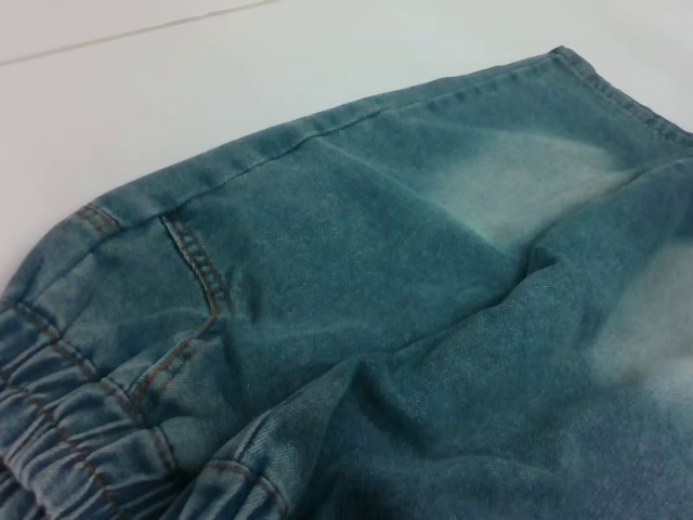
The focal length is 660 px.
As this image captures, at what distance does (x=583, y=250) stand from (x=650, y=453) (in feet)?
0.336

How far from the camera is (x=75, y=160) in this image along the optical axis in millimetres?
322

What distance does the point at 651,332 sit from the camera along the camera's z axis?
33.4 centimetres

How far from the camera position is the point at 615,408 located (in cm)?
29.4

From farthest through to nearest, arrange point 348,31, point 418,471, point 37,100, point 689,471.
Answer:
point 348,31 > point 37,100 > point 689,471 > point 418,471

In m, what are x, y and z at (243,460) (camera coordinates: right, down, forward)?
(-0.032, 0.066, 0.221)

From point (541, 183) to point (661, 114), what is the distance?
174 millimetres

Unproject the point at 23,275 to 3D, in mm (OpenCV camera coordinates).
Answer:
(-123, 5, 259)

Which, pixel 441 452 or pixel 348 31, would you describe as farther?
pixel 348 31

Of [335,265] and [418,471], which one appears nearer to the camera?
[418,471]

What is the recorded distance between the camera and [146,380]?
238 mm

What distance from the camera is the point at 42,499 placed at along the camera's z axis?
20.5 centimetres

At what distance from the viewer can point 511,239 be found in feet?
1.164

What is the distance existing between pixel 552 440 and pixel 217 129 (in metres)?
0.232

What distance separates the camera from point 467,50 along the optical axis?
1.644 ft

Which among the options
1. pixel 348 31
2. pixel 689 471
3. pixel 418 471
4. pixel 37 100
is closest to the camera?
pixel 418 471

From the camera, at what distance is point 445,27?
1.691 feet

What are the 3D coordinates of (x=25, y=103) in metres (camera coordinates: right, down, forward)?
(-0.160, -0.081, 0.339)

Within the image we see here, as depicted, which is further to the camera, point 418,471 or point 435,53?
point 435,53

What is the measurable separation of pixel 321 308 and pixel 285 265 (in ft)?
0.094

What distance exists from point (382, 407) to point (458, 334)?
0.054 metres

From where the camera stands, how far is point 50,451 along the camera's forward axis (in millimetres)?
214

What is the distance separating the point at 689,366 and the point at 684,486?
69mm
